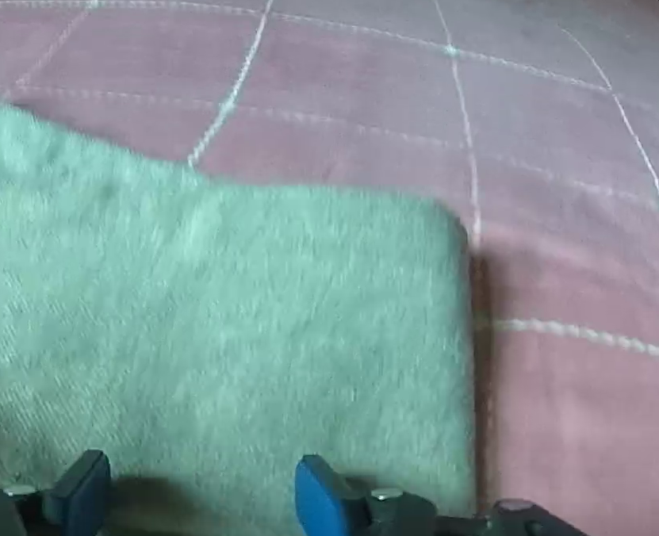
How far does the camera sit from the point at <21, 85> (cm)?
35.5 cm
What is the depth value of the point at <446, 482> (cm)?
17.9 cm
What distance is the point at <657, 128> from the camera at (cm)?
45.5 cm
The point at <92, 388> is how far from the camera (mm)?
184 mm
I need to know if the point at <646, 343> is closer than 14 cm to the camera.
Nope
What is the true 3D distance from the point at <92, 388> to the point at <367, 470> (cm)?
9.5 cm
